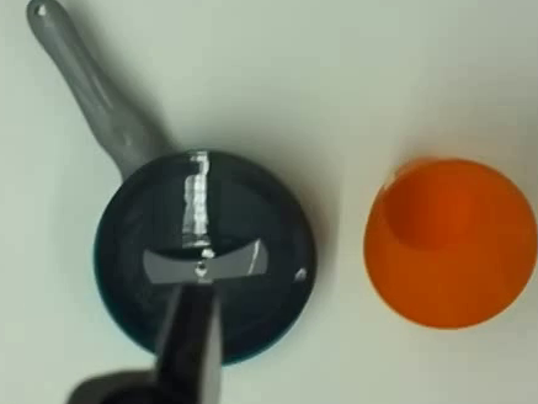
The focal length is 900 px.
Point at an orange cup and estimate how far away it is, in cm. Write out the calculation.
Pixel: (453, 227)
Endpoints: (451, 159), (451, 328)
Apparent size = 328 - 159 = 169 px
Physical size ≈ 8.3 cm
Distance from the camera = focal length · physical size / apparent size = 900 · 8.3 / 169 = 44.2 cm
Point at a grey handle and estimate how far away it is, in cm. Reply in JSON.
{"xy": [129, 137], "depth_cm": 46.0}
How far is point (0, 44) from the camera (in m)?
0.475
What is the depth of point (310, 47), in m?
0.471
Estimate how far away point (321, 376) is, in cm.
51.5
